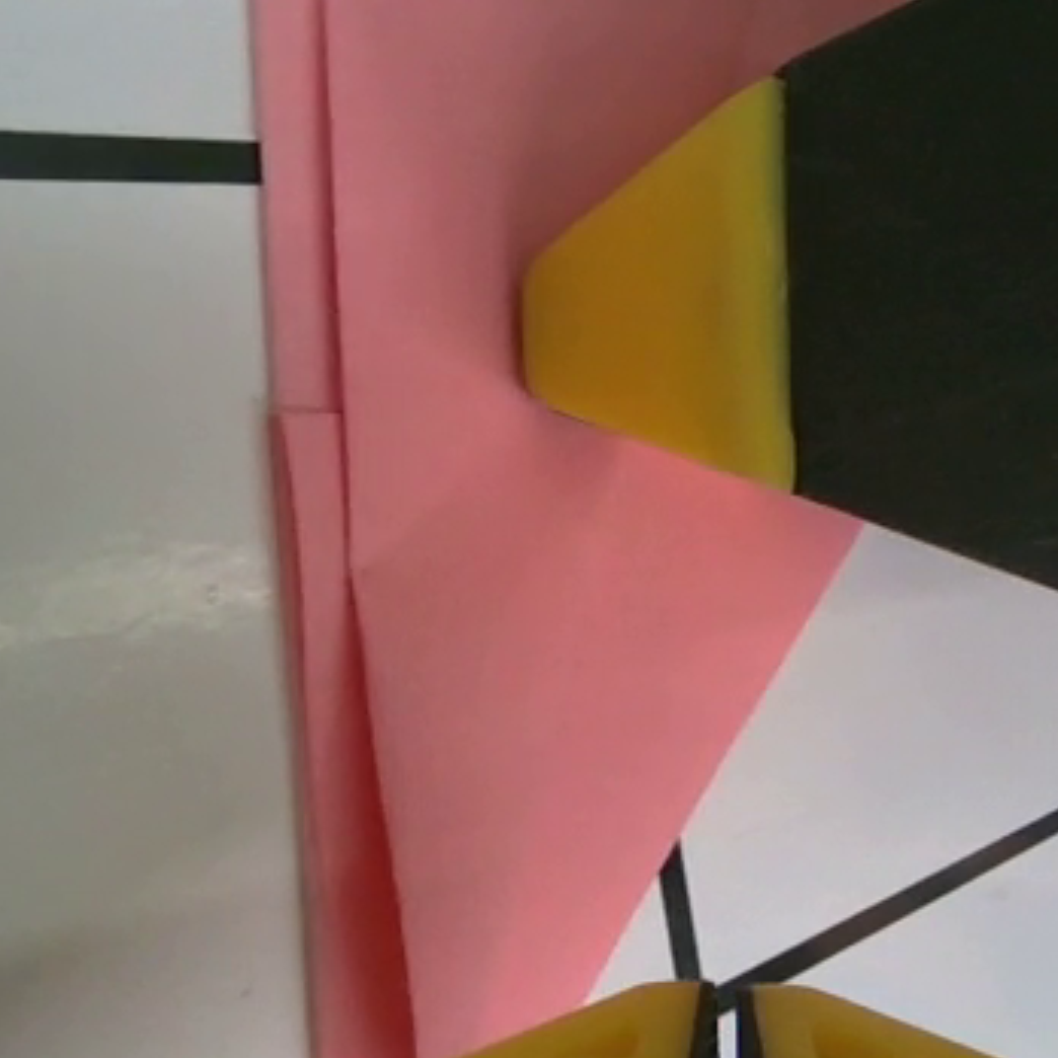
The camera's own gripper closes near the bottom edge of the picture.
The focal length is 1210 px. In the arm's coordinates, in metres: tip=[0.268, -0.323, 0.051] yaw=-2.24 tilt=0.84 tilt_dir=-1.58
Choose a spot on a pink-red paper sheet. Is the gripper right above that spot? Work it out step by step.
Pink-red paper sheet: pixel (536, 624)
Going straight down, the gripper lands at: (455, 930)
Error right in the image ≈ 0.010 m
Error up in the image ≈ 0.032 m
Image right, in the arm's axes = (cos(yaw), sin(yaw)) = (cos(-2.24), sin(-2.24)) = (-0.620, -0.784)
Image up, in the arm's axes = (-sin(yaw), cos(yaw)) = (0.784, -0.620)
Move = error right × image right + error up × image up = 0.010 × (-0.620, -0.784) + 0.032 × (0.784, -0.620) = (0.019, -0.028) m
Target = tip + move = (0.268, -0.323) + (0.019, -0.028) = (0.287, -0.351) m
Distance to move = √(0.019² + (-0.028)²) = 0.034 m
Lined up (within 0.02 m)? 0.034 ≥ 0.02, so no
